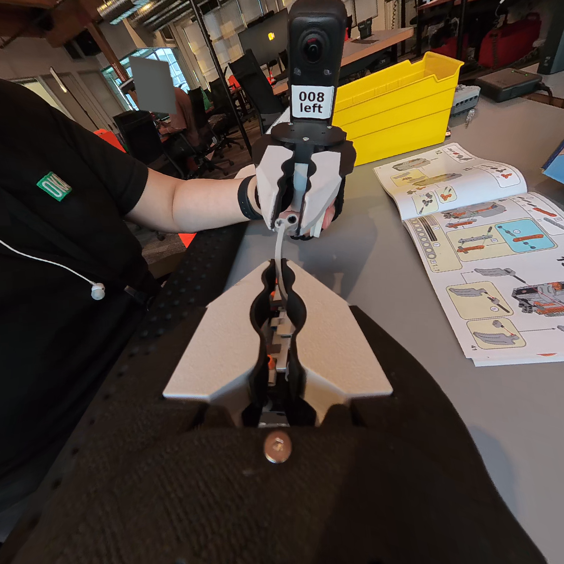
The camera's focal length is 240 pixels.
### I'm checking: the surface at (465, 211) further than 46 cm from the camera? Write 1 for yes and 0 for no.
0

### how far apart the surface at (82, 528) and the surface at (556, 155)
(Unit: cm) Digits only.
38.8

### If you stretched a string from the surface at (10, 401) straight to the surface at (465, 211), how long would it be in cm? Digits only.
47.6

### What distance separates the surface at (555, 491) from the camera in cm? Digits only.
11.5

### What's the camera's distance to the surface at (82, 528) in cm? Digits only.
4.0

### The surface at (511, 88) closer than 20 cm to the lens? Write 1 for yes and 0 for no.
0

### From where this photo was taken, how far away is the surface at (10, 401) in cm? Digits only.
20.8

